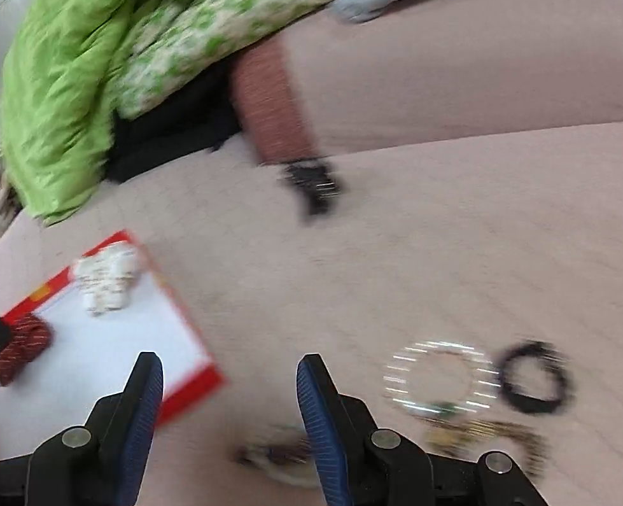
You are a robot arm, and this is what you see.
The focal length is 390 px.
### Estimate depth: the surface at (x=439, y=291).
About 30 centimeters

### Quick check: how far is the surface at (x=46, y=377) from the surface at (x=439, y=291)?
About 37 centimeters

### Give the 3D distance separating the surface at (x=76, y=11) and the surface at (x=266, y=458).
About 65 centimeters

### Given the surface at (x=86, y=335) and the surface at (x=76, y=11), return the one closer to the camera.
The surface at (x=86, y=335)

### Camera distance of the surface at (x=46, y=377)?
About 31 centimeters

